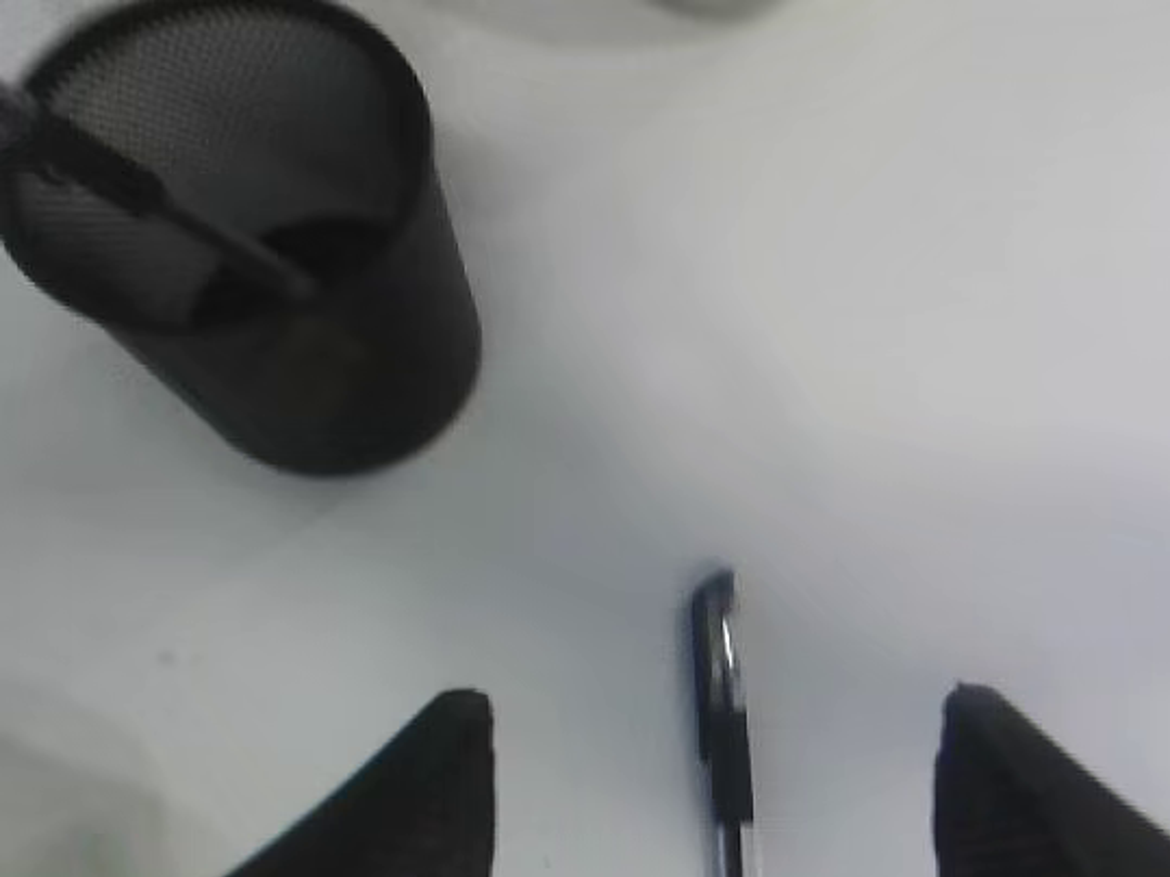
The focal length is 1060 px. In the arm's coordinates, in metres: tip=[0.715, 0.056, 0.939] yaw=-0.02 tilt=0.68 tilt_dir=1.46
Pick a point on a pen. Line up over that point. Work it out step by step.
Pen: at (726, 750)
Where the gripper would land: (660, 798)
Gap right in the image: about 0.017 m
Gap up in the image: about 0.011 m
Image right, in the arm's axes = (cos(yaw), sin(yaw)) = (cos(-0.02), sin(-0.02)) = (1.000, -0.020)
Image up, in the arm's axes = (-sin(yaw), cos(yaw)) = (0.020, 1.000)
Move = gap right * image right + gap up * image up = 0.017 * (1.000, -0.020) + 0.011 * (0.020, 1.000) = (0.017, 0.011) m
New position = tip + move = (0.715, 0.056) + (0.017, 0.011) = (0.732, 0.067) m
Length of the move = sqrt(0.017^2 + 0.011^2) = 0.02025 m
Lined up to begin with (within 0.02 m)? 0.02025 >= 0.02, so no
